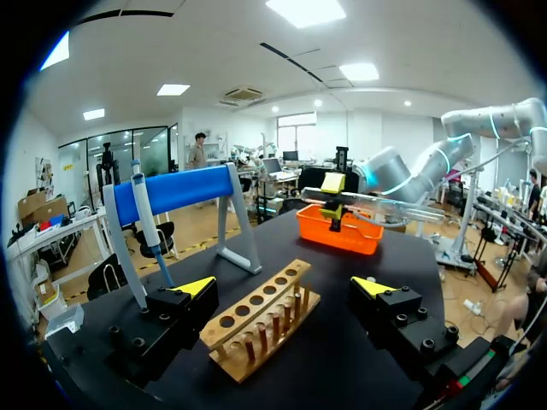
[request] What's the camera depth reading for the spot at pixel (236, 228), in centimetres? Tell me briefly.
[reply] About 259 centimetres from the camera.
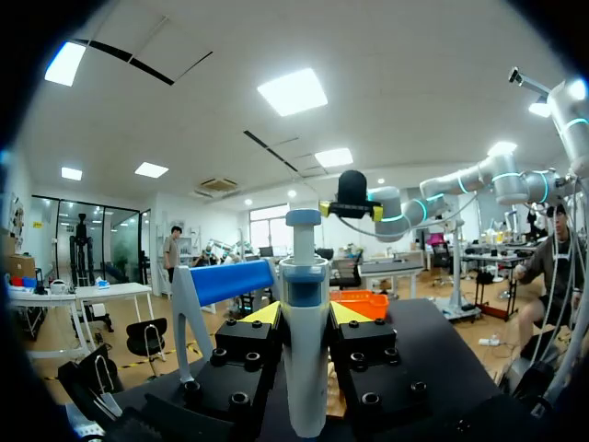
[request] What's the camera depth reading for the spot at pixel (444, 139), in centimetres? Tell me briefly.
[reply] About 247 centimetres from the camera.
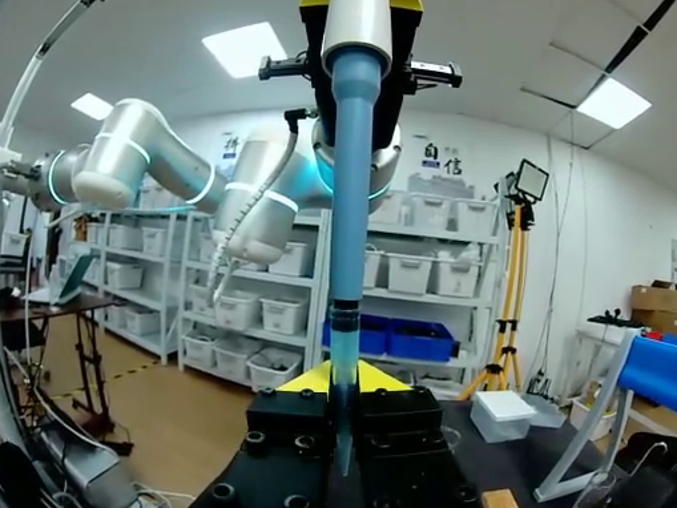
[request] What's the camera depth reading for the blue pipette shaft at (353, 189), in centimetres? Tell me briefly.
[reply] About 8 centimetres from the camera.
